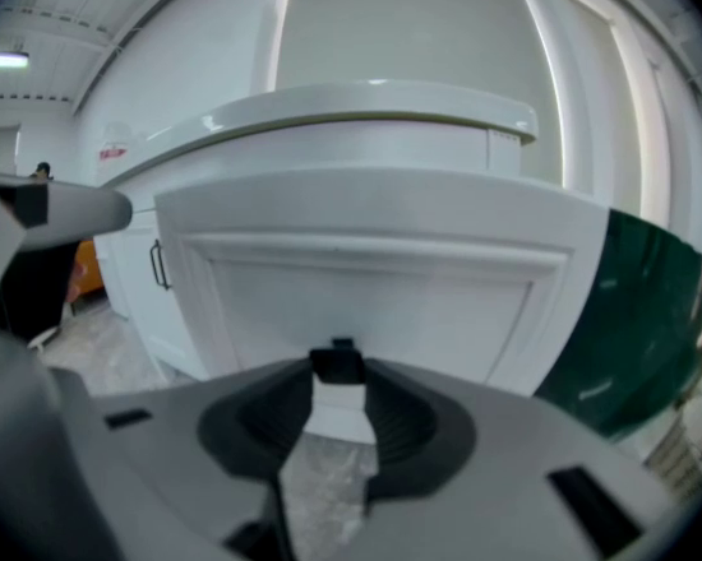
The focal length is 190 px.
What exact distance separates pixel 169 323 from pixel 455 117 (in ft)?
2.334

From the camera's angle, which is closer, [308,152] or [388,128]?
[388,128]

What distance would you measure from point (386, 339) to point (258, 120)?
289mm

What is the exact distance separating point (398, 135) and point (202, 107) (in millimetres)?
322

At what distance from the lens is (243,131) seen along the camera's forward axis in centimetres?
19.9

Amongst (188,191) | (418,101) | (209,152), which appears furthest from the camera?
(209,152)

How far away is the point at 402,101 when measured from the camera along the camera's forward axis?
0.164 m

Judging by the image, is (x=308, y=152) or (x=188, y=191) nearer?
(x=188, y=191)

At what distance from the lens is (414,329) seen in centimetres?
10.9

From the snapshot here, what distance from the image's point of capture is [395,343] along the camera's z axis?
0.371 feet

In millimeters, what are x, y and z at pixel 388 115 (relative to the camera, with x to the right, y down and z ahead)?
(47, -191, 177)

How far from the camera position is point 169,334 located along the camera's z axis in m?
0.403

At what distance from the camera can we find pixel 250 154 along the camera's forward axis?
217 mm

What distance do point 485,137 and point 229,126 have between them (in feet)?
1.111

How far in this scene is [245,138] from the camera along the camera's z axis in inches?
8.20

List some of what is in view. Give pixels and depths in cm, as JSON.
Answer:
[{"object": "small black handle", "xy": [336, 364], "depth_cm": 10.5}]

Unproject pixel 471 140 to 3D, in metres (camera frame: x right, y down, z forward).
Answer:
(0.148, -0.164, 0.176)

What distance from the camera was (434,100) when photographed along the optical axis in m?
0.159
